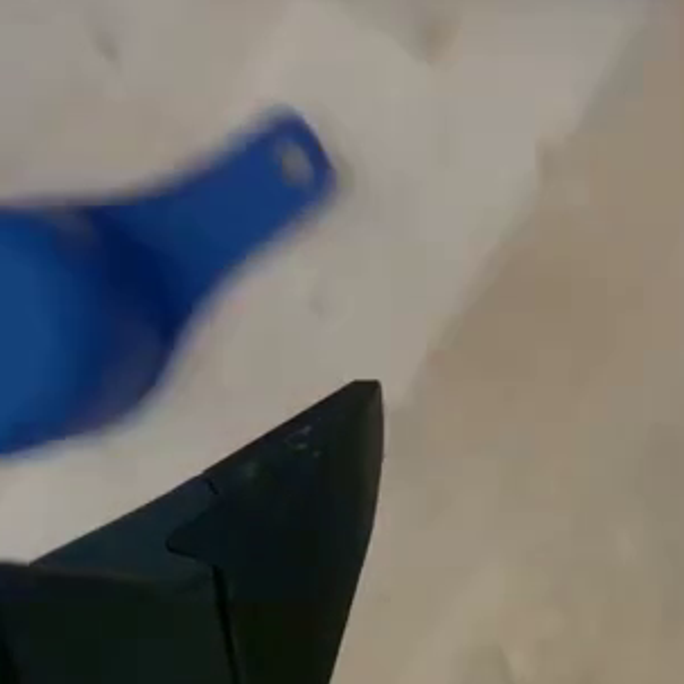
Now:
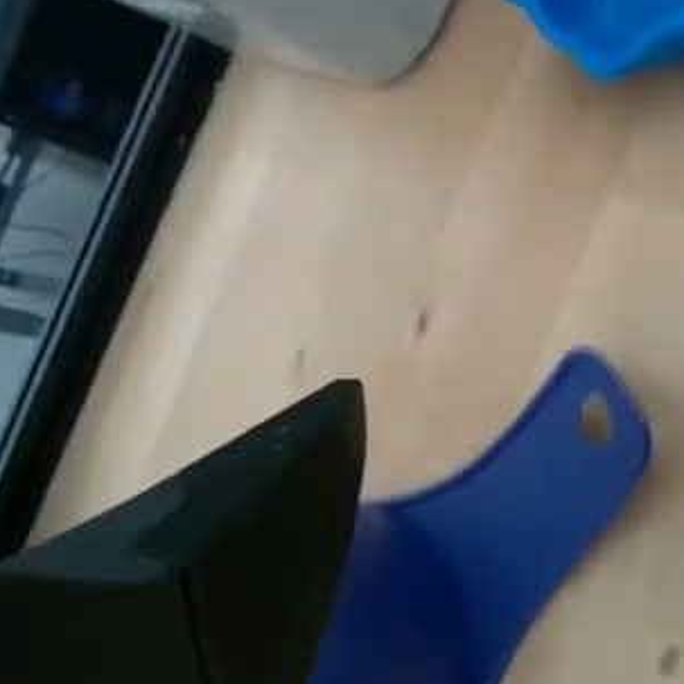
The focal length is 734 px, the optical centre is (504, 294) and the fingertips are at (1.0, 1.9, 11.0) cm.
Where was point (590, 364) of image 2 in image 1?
[297, 127]
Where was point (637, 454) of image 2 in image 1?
[319, 188]
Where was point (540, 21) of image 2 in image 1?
out of view
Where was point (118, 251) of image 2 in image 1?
out of view
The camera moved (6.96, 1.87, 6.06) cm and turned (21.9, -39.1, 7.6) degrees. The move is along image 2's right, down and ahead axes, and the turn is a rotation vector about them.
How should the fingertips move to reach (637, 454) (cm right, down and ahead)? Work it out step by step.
Same point in image 1: (319, 188)
Lens distortion: small
Without the rotation = (319, 188) rotated by (-21.9, 39.1, -7.6) degrees = (860, 477)
Disparity in x = 860 − 637 = 223 px
Pixels from centre = 860 − 504 = 356 px
Depth = (focal length × move right − pixels from centre × move ahead) ÷ disparity = (734 × 6.96 − 356 × 6.06) ÷ 223 = (5108.64 − 2157.36) ÷ 223 = 2951.28 ÷ 223 = 13.2 cm
Right of the camera = (x − centre x) × depth ÷ focal length = (637 − 504) × 13.2 ÷ 734 = 2.4 cm
Down from the camera = (y − centre y) × depth ÷ focal length = (454 − 294) × 13.2 ÷ 734 = 2.9 cm
Offset = (right, down, depth) − fingertips = (2.4, 2.9, 13.2) − (1.0, 1.9, 11.0) = (1.4, 1.0, 2.2) cm
Between the fingers? no
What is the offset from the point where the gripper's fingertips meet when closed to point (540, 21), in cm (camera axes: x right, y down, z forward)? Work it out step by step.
Same point in image 1: out of view, so can't triangulate
Depth by eye ≈ 16.5 cm
Right of the camera = (x − centre x) × depth ÷ focal length = (540 − 504) × 16.5 ÷ 734 = 0.8 cm
Down from the camera = (y − centre y) × depth ÷ focal length = (21 − 294) × 16.5 ÷ 734 = -6.1 cm
Offset = (right, down, depth) − fingertips = (0.8, -6.1, 16.5) − (1.0, 1.9, 11.0) = (-0.2, -8.0, 5.5) cm
Between the fingers? no
